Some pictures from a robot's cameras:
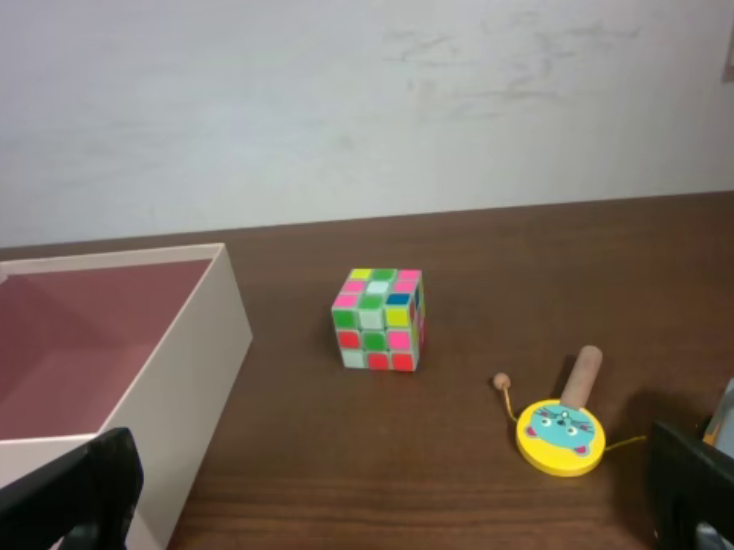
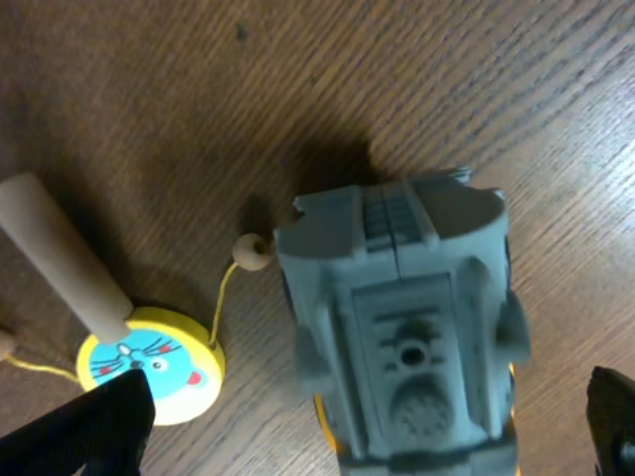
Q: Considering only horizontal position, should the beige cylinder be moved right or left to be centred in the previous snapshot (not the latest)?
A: left
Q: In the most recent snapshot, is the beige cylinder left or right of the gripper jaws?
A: left
